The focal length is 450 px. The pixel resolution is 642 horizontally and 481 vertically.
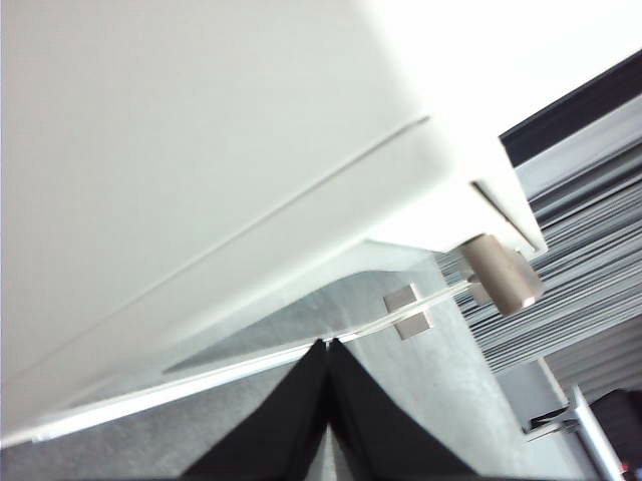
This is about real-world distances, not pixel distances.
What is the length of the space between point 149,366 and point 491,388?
0.912 meters

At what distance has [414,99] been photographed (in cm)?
8.4

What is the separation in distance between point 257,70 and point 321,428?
8.1cm

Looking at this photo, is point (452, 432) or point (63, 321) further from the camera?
point (452, 432)

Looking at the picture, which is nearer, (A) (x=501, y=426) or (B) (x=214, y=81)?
(B) (x=214, y=81)

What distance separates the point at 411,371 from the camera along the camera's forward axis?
23.26 inches

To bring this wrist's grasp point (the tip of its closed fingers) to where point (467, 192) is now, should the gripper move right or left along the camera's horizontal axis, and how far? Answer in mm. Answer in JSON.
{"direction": "right", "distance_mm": 30}

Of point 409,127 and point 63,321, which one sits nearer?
point 409,127

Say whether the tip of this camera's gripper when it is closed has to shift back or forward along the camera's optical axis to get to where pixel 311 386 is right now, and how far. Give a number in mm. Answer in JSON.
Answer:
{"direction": "back", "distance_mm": 29}

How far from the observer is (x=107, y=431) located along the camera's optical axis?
0.721ft

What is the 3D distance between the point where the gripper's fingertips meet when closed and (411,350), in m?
0.533

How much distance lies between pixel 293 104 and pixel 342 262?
38mm

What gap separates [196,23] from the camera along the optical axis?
10.6 centimetres

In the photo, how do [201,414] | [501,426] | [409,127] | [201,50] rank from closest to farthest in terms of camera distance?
1. [409,127]
2. [201,50]
3. [201,414]
4. [501,426]

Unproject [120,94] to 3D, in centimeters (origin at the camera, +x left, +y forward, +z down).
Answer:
(5.2, 11.6, -3.7)

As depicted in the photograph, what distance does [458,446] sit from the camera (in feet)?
1.952

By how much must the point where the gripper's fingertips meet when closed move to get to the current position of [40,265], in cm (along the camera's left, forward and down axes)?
(7.9, 0.2, -2.3)

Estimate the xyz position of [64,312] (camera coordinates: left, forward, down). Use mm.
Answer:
(69, 119, 19)

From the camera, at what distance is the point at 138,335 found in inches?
4.30

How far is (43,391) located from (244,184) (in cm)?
8.3

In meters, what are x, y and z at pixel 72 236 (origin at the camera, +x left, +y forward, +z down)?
(0.067, 0.120, -0.001)

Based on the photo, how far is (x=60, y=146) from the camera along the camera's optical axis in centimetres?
12.5

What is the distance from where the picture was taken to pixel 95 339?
0.377 feet

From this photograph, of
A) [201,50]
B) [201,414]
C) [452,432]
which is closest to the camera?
[201,50]

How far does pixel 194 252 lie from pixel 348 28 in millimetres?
57

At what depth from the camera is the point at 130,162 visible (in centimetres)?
11.3
